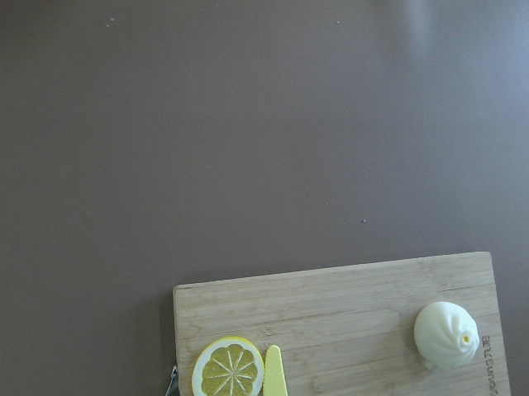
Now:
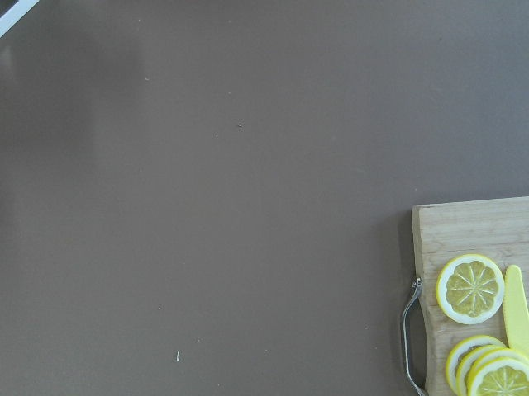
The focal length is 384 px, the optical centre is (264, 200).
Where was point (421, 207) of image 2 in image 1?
[178, 288]
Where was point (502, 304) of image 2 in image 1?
[261, 389]
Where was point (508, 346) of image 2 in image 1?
out of view
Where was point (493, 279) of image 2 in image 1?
[251, 362]
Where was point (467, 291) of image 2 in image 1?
[224, 378]
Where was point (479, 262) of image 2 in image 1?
[238, 345]
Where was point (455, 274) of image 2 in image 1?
[212, 360]
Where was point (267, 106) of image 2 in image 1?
[7, 176]
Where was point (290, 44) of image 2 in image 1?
[41, 110]
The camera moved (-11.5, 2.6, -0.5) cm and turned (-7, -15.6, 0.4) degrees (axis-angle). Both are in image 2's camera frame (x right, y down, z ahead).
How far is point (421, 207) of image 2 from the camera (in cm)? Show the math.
Match in image 1: (178, 288)
Lens distortion: small
With the camera's turn undone = (178, 288) rotated by (7, 15.6, -0.4) degrees = (285, 238)
Shift in x = 285 - 421 = -136 px
Pixels from centre = 285 - 264 = 21 px
Depth = (focal length * move right - pixels from centre * move ahead) / shift = (384 * (-11.5) - 21 * (-0.5)) / (-136) = (-4416 - (-10.5)) / (-136) = -4405.5 / (-136) = 32.4 cm
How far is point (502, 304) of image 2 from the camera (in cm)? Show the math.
Match in image 1: (261, 389)
Lens distortion: small
With the camera's turn undone = (261, 389) rotated by (7, 15.6, -0.4) degrees = (367, 339)
Shift in x = 367 - 502 = -135 px
Pixels from centre = 367 - 264 = 103 px
Depth = (focal length * move right - pixels from centre * move ahead) / shift = (384 * (-11.5) - 103 * (-0.5)) / (-135) = (-4416 - (-51.5)) / (-135) = -4364.5 / (-135) = 32.3 cm
